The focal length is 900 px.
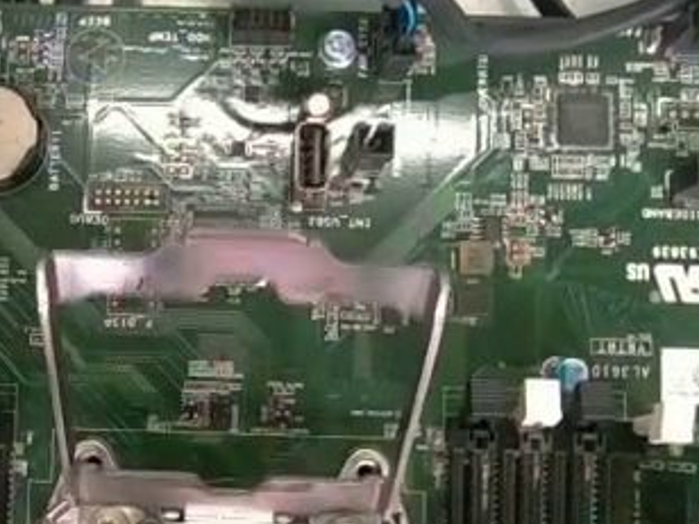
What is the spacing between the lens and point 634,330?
194mm

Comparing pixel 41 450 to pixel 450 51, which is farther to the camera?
pixel 450 51

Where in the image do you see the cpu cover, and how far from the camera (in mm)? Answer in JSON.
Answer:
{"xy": [241, 284], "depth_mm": 184}

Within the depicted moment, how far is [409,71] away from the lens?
0.198 metres

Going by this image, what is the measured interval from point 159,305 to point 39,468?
0.041 metres

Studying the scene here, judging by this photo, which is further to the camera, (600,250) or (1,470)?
(600,250)

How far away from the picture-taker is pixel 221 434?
0.585 feet

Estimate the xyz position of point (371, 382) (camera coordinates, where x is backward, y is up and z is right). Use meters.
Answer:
(-0.185, -0.025, 0.004)

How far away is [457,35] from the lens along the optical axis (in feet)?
0.597

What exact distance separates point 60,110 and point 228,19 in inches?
1.58

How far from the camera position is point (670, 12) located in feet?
0.661

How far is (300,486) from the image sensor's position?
17.6cm

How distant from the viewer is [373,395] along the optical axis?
0.184m

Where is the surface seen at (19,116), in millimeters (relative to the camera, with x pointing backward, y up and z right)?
(-179, 30, -67)

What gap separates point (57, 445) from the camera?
17.3 centimetres

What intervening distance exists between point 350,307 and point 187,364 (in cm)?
3.5

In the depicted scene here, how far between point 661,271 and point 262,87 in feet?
0.298

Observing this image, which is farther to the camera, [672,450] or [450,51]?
[450,51]
